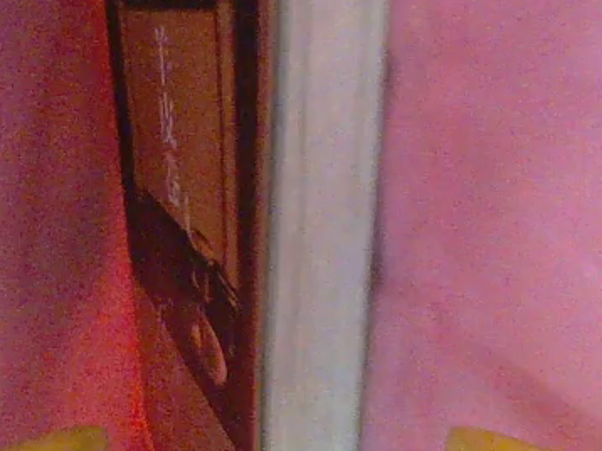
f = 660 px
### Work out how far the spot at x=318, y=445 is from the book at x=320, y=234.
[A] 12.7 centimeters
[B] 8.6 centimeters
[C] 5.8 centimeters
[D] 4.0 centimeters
D

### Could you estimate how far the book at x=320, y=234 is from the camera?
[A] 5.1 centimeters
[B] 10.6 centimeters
B

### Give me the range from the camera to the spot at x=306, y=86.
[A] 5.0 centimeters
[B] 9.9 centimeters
B

